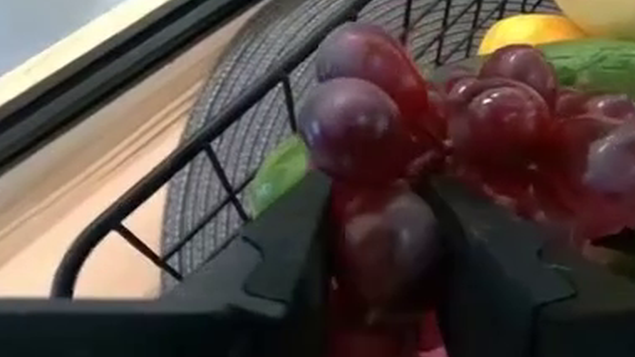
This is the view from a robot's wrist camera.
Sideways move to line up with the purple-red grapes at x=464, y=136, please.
right by 0.6in
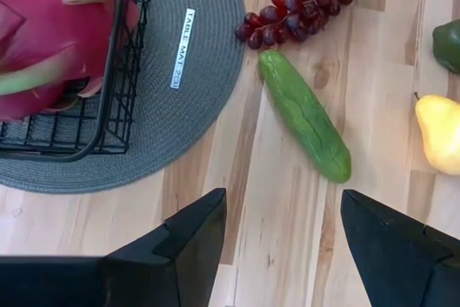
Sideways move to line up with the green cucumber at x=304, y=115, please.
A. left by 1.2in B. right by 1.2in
B
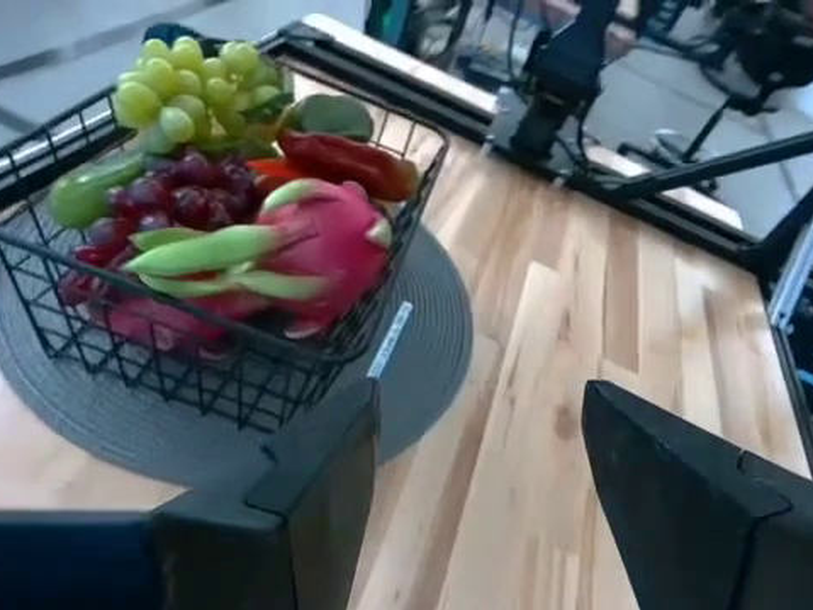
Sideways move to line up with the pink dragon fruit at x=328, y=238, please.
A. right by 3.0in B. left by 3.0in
B
